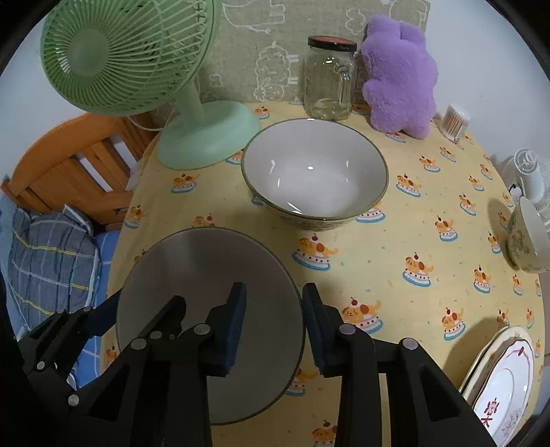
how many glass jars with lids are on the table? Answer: One
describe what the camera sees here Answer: A black gripper is over a grey bowl on a table with a patterned yellow cloth, with another bowl, a glass jar, a green fan and a purple stuffed toy further back.
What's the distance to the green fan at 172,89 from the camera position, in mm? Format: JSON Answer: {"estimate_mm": 157}
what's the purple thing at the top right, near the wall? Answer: A purple stuffed toy
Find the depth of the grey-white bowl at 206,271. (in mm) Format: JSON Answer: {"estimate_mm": 143}
